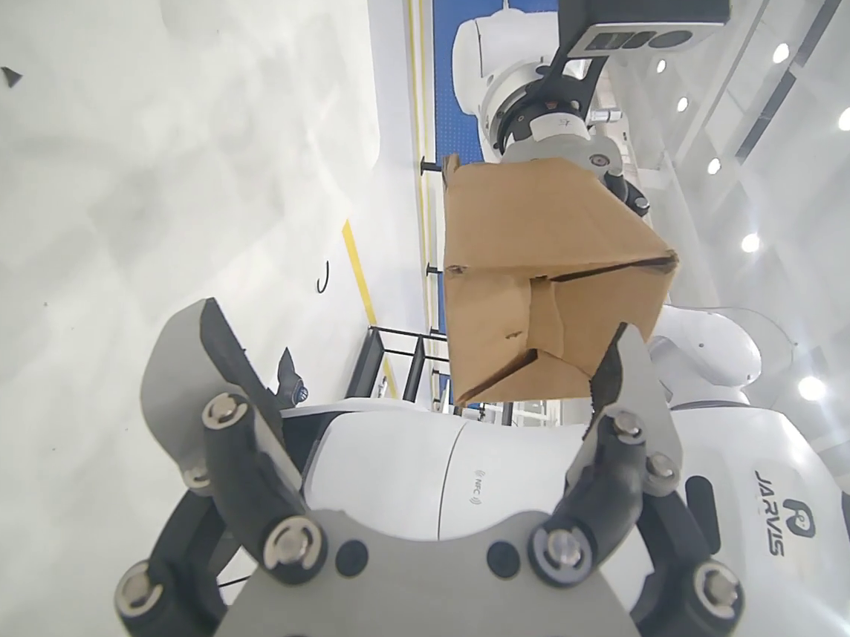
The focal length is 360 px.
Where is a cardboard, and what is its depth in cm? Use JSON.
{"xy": [547, 262], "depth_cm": 12.4}
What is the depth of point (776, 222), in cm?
372.6
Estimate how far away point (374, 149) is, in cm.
57.5
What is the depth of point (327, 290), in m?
1.894
